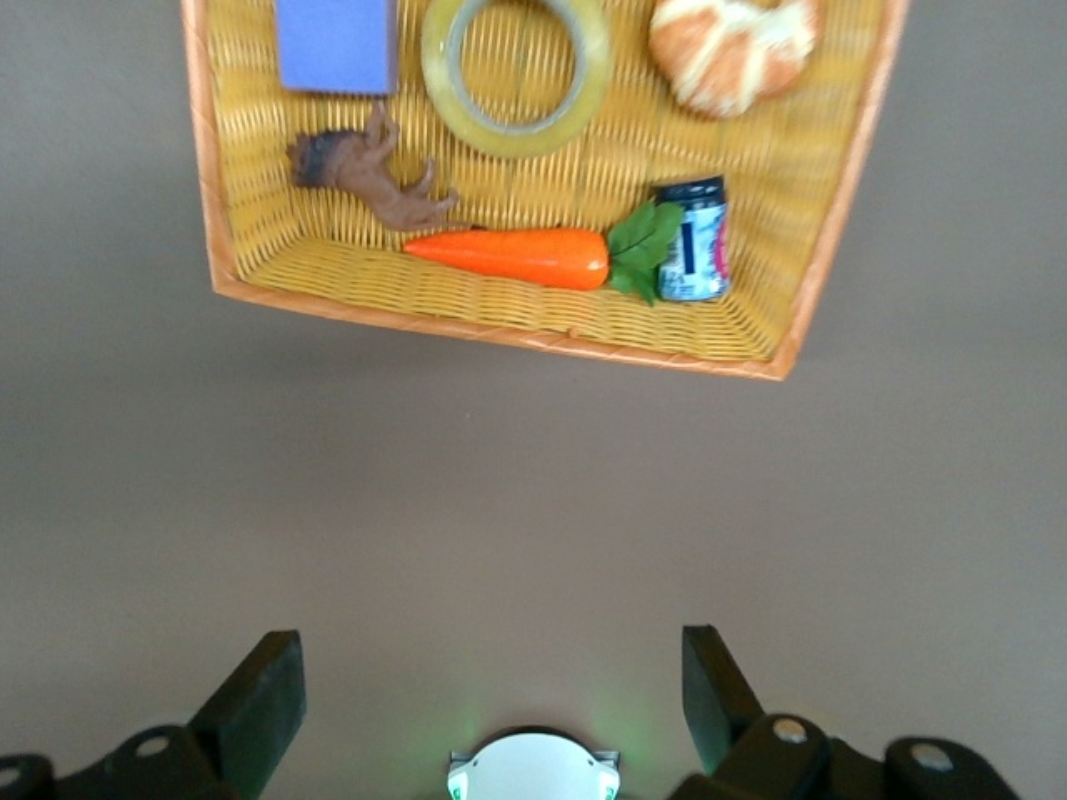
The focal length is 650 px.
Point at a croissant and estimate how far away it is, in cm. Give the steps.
Location: (727, 54)
Opposite edges: (654, 59), (806, 59)
Size in the image = 806 − 654 = 152 px
Physical size ≈ 8.9 cm
Distance = focal length × physical size ÷ size in the image = 650 × 8.9 ÷ 152 = 38.1 cm
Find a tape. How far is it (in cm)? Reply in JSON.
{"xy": [442, 25], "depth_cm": 37.0}
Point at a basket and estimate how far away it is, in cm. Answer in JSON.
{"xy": [290, 249], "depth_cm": 44.5}
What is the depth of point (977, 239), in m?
0.468
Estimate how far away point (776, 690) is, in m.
0.645
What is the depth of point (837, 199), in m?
0.396
